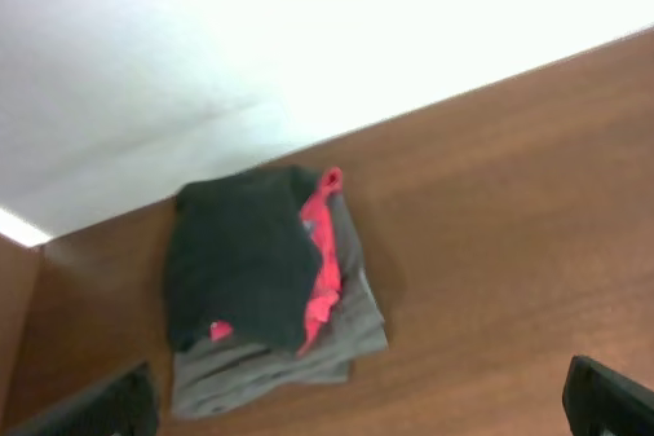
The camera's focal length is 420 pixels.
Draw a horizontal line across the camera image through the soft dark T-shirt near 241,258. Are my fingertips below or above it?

In the camera image, the fingertips are below the soft dark T-shirt near 241,258.

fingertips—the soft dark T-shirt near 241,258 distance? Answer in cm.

Around 40.4 centimeters to the soft dark T-shirt near 241,258.

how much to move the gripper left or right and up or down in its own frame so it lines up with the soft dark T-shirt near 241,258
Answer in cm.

The alignment correction needed for the soft dark T-shirt near 241,258 in the gripper's own frame is 13.9 centimeters left and 16.3 centimeters down.

